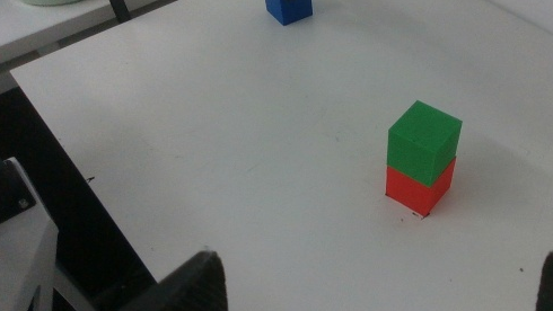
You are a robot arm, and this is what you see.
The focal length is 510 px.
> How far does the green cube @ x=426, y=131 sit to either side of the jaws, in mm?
right 59 mm
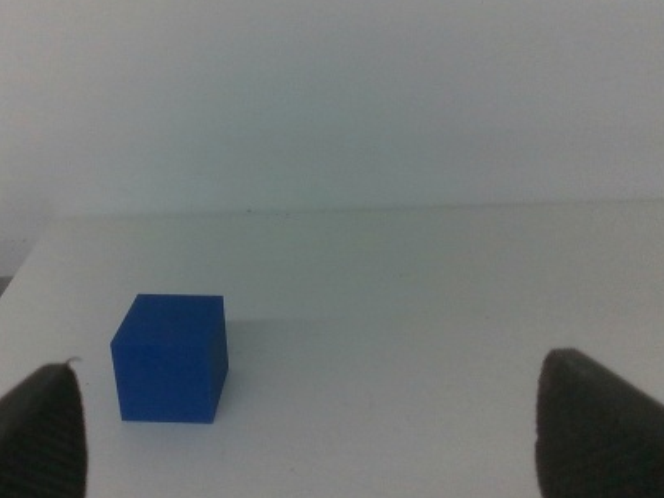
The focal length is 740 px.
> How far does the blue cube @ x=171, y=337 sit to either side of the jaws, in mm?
left 64 mm
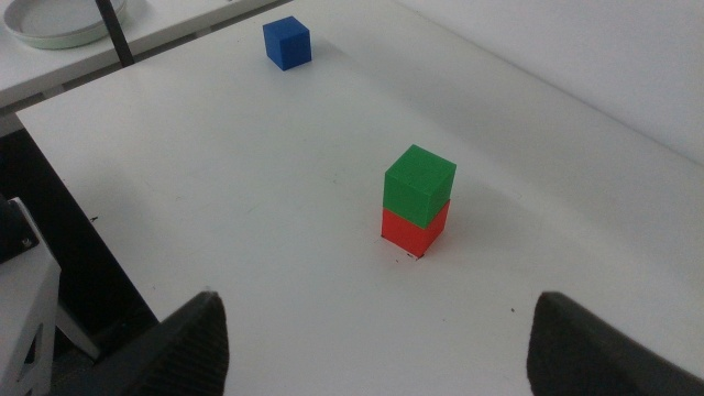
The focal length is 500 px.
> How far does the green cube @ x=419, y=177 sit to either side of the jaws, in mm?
right 56 mm
